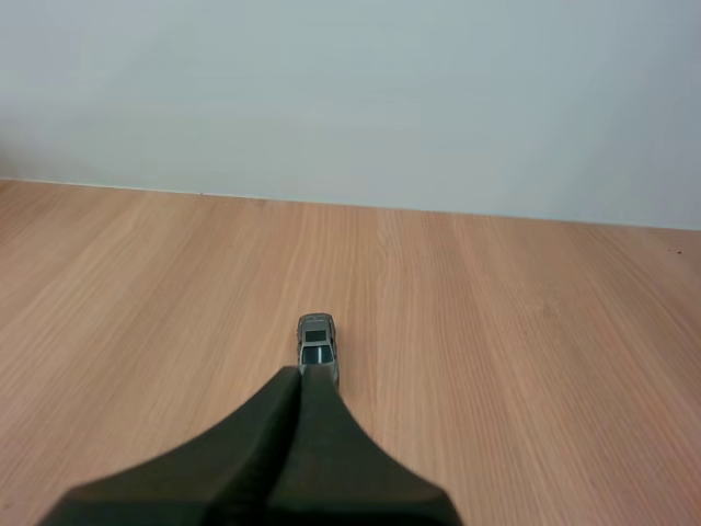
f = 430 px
Q: Point column 100, row 45 to point column 634, row 442, how far? (Unit: millimetres) Leave out the unit.
A: 541
Q: Point column 443, row 392 to point column 512, row 282, how far? (Unit: millimetres) Leave out the unit.
A: 152
Q: Point column 33, row 475 to point column 434, row 407, how far? (Unit: millimetres) Leave out the unit.
A: 223
Q: Find the distance between point column 443, row 392 and the camera. (Unit: millimetres) Leave out the unit.
A: 278
Q: What depth does the camera see point column 100, row 45 at? (Unit: millimetres) Leave out the unit.
A: 400
Q: How much greater is the camera distance to point column 634, row 442 than to point column 33, row 475? (Unit: millimetres) Leave out the unit.
A: 38
Q: Estimate depth: point column 434, row 407. (Unit: millimetres) Leave out the unit.
A: 268
